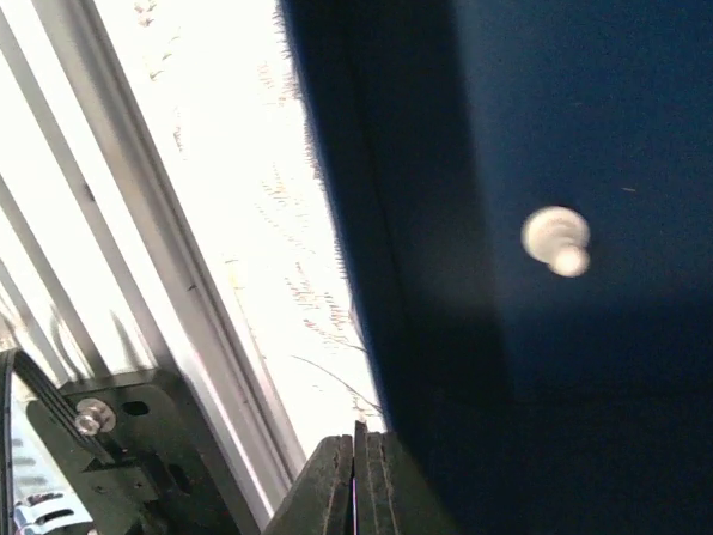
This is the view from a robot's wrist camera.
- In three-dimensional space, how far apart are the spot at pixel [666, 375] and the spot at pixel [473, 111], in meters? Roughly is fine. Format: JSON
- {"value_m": 0.10}
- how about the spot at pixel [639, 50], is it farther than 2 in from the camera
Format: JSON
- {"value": true}
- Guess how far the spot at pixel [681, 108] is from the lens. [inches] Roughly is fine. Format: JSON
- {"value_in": 5}
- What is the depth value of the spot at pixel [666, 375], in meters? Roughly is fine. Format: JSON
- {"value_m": 0.15}
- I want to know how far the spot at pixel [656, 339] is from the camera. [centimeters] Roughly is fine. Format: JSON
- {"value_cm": 15}
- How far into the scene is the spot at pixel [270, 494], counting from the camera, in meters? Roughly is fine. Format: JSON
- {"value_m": 0.21}
